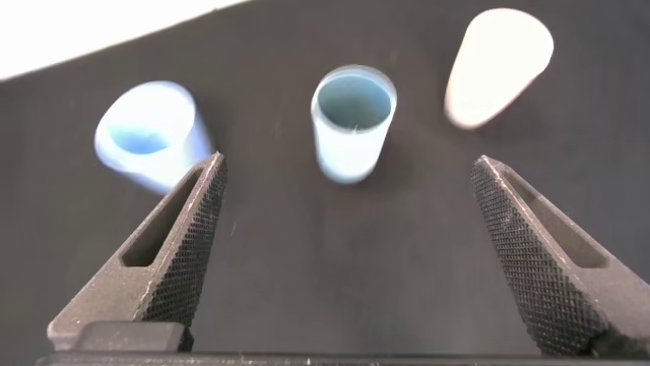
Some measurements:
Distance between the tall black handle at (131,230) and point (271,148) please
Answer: Not in view.
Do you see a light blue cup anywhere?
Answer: Yes.
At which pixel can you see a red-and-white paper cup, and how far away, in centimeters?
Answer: Red-and-white paper cup not found.
